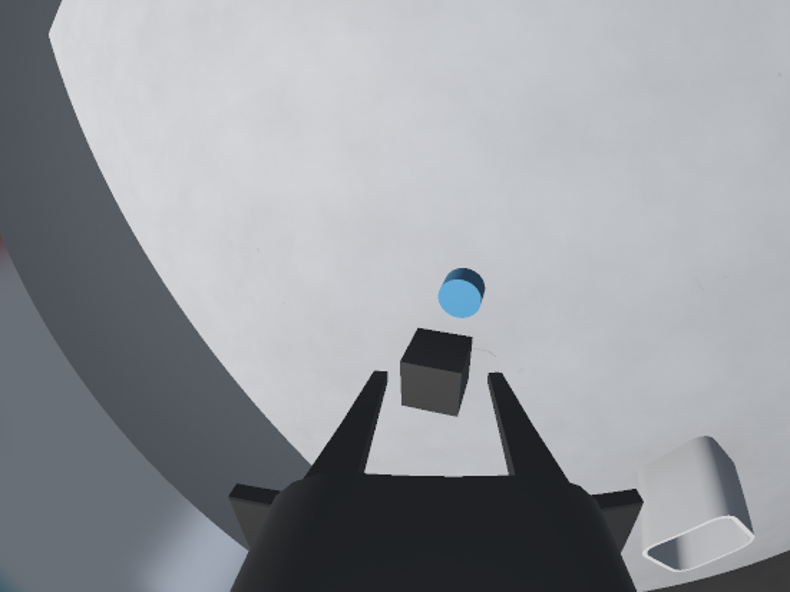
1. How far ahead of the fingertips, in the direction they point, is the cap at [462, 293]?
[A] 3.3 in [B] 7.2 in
[A] 3.3 in
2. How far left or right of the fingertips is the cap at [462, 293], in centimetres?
1.5 cm right
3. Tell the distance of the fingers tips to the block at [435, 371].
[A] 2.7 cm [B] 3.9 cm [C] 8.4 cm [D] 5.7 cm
[C] 8.4 cm
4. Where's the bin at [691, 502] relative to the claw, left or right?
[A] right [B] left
[A] right
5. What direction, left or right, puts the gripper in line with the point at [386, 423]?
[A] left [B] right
[A] left
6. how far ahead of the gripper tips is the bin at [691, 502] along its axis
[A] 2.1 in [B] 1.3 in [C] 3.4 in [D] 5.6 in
[B] 1.3 in
